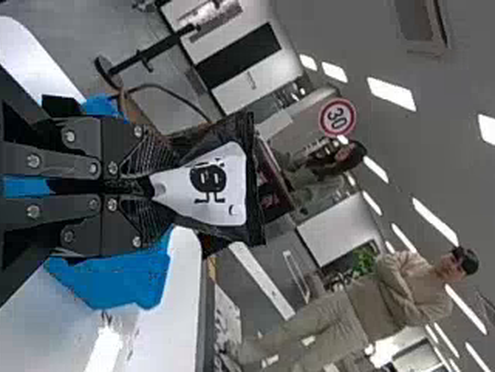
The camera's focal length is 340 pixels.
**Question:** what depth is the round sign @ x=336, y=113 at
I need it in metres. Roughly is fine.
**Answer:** About 3.96m

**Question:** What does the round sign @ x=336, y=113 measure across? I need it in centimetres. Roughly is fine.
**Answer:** About 45cm

